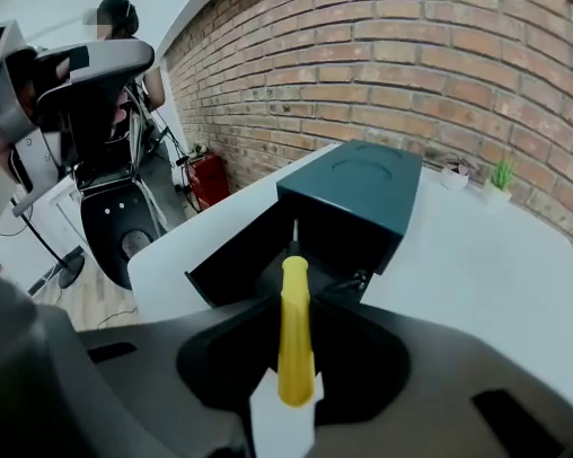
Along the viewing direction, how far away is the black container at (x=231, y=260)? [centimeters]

It's 17.1 cm away.

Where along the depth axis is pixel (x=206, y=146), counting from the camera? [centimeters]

Somewhere near 116.1 cm.

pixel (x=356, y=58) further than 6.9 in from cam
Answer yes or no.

Yes

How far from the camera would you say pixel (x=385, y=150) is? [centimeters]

About 25.8 cm from the camera.

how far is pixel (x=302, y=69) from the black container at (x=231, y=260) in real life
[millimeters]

That's roughly 583 mm.

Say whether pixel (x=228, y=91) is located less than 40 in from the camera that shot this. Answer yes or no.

Yes

